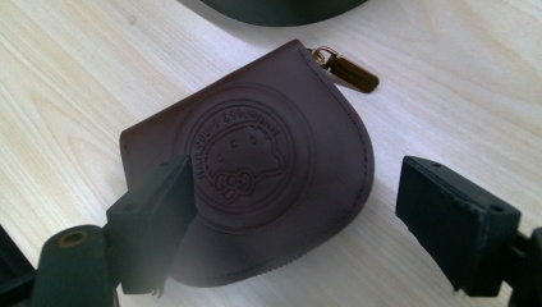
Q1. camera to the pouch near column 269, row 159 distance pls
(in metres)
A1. approximately 0.116 m

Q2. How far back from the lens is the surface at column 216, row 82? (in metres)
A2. approximately 0.127 m

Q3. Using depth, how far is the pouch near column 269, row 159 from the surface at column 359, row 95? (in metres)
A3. approximately 0.059 m

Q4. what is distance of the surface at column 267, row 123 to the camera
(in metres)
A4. approximately 0.118 m

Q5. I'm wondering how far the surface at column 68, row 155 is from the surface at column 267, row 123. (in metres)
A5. approximately 0.133 m

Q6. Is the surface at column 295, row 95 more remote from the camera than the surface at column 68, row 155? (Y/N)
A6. N

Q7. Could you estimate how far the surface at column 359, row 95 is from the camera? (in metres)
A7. approximately 0.138 m

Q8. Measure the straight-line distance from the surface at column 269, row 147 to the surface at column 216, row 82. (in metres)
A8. approximately 0.040 m

